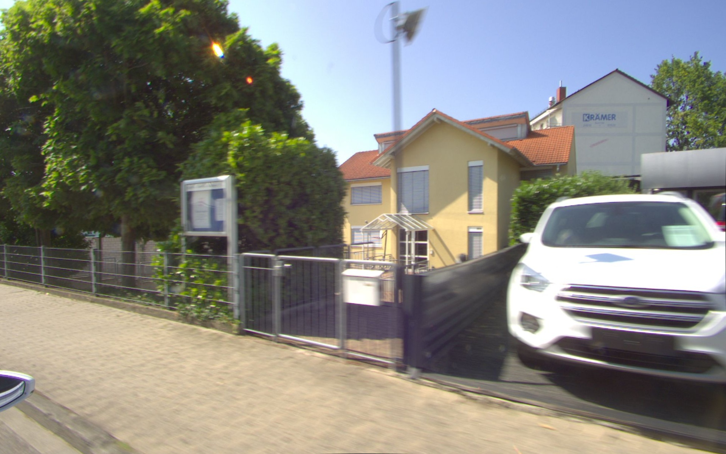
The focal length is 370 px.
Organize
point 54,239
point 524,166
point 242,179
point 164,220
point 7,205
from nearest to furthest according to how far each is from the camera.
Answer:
point 242,179 → point 164,220 → point 7,205 → point 54,239 → point 524,166

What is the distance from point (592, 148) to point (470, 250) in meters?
26.1

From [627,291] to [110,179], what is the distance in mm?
7908

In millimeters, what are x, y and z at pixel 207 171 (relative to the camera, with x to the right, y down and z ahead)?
(-2295, -890, 5475)

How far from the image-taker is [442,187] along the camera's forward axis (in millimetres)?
19551

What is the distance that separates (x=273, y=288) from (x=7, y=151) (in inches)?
354

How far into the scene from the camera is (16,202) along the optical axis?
29.9 feet

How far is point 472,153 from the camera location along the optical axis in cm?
1869

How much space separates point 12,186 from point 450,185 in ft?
54.9

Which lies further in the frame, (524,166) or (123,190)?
(524,166)

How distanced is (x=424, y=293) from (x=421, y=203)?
17.7ft

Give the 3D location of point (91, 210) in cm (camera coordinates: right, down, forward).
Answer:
(-608, -50, 830)

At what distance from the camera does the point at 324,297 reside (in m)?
6.57

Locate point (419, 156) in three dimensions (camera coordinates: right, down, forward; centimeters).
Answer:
(306, -406, 2022)

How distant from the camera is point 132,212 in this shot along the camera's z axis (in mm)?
7317

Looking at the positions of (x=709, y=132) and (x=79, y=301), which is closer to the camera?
(x=79, y=301)

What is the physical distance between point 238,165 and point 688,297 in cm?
502

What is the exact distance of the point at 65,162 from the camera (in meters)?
7.46

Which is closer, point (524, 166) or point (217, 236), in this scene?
point (217, 236)

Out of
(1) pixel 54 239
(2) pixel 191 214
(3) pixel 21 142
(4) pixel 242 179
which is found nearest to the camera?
(4) pixel 242 179

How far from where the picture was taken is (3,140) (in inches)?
423

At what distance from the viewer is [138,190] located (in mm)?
6529

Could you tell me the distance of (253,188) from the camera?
5335 millimetres
